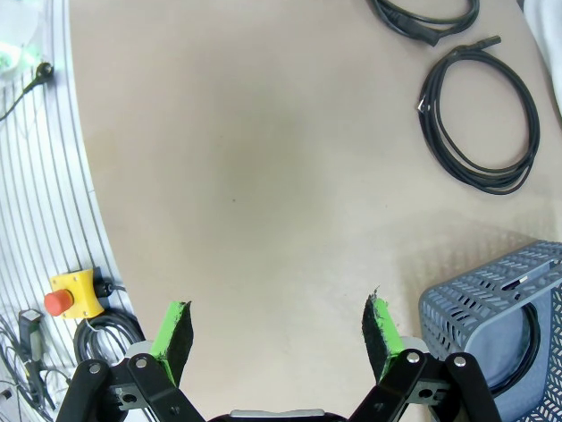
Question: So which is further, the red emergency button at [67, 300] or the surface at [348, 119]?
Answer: the red emergency button at [67, 300]

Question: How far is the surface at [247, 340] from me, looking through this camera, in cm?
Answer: 32.7 cm

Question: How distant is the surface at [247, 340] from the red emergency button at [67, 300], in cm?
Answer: 30.2 cm

